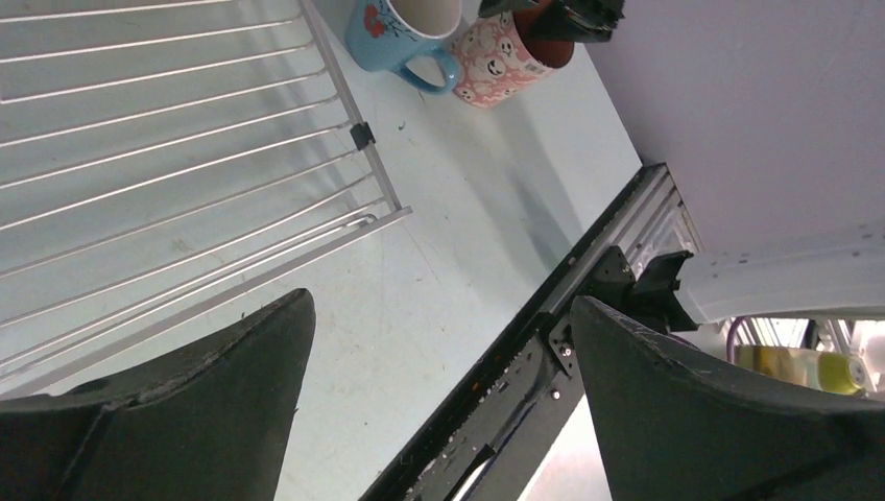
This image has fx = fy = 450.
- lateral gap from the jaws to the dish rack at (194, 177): left: 19.8 centimeters
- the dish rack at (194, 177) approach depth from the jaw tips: 19.2 centimeters
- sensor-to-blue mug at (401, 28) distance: 36.6 centimeters
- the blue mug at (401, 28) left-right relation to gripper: left
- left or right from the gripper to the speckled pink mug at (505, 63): right
